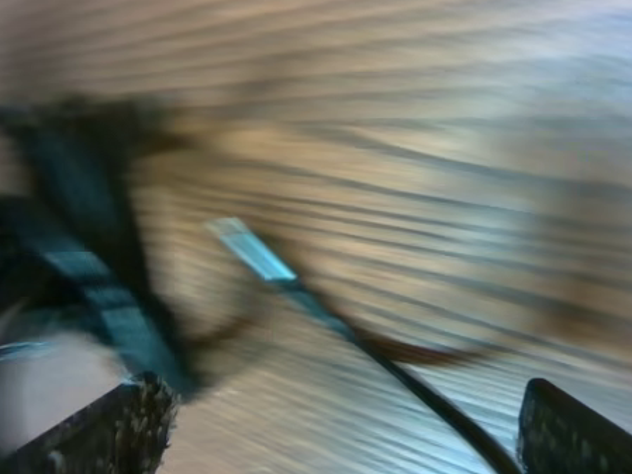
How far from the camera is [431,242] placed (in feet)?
0.41

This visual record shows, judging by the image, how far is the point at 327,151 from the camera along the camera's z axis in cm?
13.8

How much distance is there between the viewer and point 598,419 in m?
0.07

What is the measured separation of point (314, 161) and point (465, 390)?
0.262 ft

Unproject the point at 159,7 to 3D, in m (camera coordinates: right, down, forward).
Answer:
(-0.055, -0.081, 0.164)

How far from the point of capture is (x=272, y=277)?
153 mm

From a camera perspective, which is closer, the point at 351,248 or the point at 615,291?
the point at 615,291

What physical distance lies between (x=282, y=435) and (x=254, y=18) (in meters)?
0.14

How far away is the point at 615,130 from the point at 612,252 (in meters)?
0.03

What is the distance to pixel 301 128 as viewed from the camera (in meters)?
0.14

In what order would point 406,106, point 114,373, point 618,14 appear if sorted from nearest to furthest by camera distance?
point 618,14, point 406,106, point 114,373

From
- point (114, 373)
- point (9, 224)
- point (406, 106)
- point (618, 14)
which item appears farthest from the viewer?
point (114, 373)

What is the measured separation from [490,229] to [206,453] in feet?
0.45

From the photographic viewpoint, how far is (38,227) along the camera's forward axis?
17.8 cm

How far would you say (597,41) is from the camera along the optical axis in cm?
10.0

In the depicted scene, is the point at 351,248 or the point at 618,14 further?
the point at 351,248

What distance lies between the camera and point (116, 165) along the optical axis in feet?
0.60

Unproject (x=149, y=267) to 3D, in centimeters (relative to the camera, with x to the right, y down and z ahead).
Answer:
(-6.3, 1.2, 18.1)

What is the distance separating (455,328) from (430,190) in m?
0.04

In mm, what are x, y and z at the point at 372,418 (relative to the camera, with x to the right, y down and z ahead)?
(18, 56, 140)

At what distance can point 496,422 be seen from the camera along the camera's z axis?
0.12 metres

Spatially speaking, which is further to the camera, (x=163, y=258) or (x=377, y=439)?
(x=163, y=258)

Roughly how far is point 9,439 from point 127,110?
187 millimetres
